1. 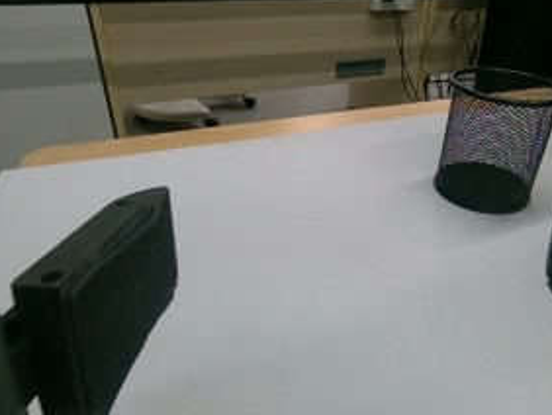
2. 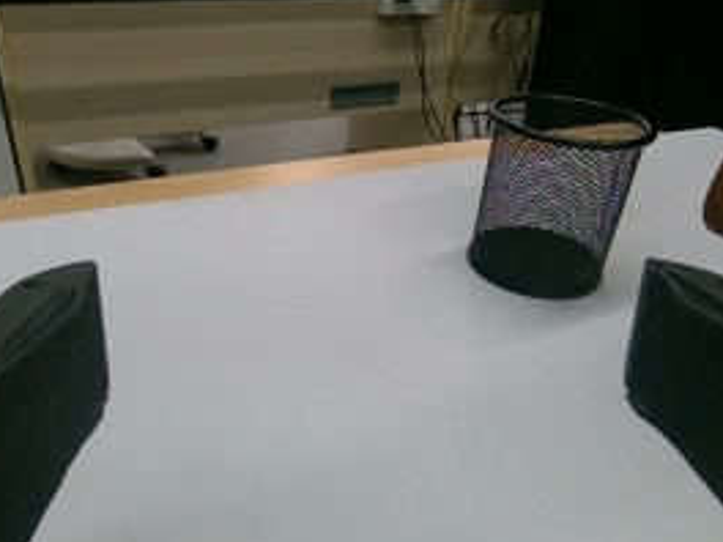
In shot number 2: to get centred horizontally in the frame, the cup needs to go left.
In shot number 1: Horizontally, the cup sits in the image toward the right.
